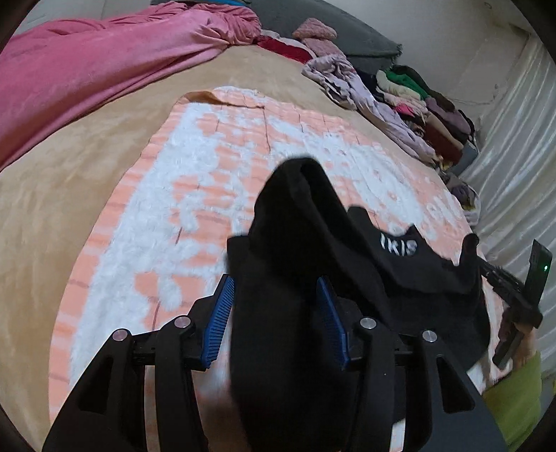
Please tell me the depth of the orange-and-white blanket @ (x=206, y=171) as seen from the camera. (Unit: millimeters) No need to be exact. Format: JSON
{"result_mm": 219}

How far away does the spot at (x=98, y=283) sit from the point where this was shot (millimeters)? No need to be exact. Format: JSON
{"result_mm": 113}

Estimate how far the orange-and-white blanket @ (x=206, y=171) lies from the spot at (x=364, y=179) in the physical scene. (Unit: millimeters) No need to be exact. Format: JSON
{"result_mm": 267}

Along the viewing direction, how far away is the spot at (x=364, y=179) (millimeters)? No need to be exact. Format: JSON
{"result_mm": 356}

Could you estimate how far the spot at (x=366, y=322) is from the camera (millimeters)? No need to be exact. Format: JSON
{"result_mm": 71}

